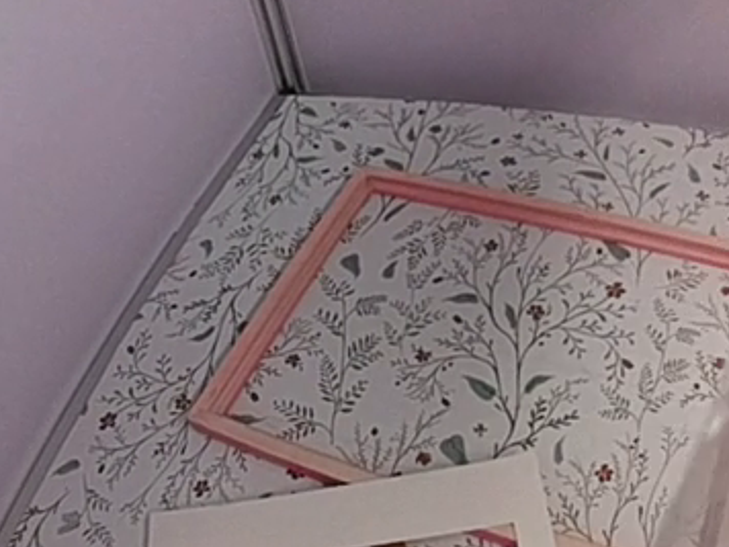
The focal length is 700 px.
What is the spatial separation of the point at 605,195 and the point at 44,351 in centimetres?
56.5

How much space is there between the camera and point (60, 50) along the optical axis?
1.882 feet

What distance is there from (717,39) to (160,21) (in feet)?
2.002

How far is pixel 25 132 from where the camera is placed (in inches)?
21.83

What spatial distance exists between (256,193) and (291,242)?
99 mm

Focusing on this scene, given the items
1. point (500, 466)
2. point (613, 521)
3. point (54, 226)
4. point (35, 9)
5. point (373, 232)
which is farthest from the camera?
point (373, 232)

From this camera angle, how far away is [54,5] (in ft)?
1.822

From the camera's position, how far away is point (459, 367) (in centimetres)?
56.8

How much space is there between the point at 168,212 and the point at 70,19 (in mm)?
249

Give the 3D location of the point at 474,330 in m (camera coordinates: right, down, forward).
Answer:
(0.094, 0.049, 0.592)

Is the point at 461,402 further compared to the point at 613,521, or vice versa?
the point at 461,402

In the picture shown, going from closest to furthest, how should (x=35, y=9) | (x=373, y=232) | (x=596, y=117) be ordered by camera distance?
(x=35, y=9) < (x=373, y=232) < (x=596, y=117)

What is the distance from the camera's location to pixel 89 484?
1.826 feet

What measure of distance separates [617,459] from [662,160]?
14.14 inches

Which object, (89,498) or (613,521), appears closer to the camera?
(613,521)

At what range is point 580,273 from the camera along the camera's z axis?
61.1cm

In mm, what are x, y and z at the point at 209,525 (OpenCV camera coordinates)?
(-122, 192, 506)

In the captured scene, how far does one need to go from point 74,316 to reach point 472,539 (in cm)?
42.2

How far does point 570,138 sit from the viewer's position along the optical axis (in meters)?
0.742

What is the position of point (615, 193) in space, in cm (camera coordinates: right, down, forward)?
(25.3, -8.3, 67.3)

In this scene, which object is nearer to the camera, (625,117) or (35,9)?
(35,9)

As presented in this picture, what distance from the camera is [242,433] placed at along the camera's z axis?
0.546m

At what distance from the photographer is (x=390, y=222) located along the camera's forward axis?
0.700m
